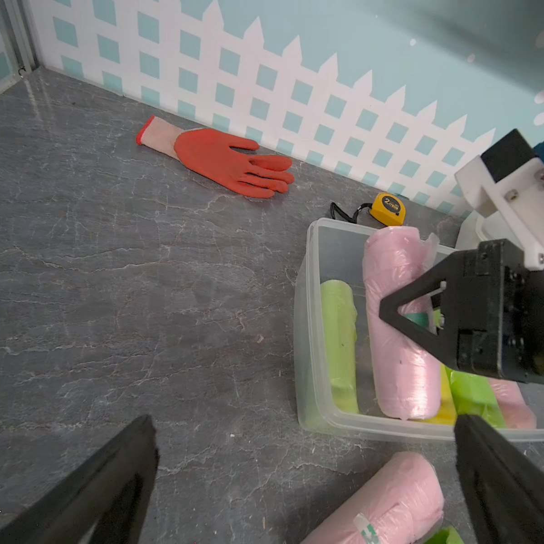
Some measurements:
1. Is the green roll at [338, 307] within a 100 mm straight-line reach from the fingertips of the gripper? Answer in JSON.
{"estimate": false}
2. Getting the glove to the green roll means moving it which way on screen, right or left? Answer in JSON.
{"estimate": "right"}
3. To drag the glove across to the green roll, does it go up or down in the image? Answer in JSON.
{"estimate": "down"}
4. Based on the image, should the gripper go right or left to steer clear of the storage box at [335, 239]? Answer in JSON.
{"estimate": "left"}
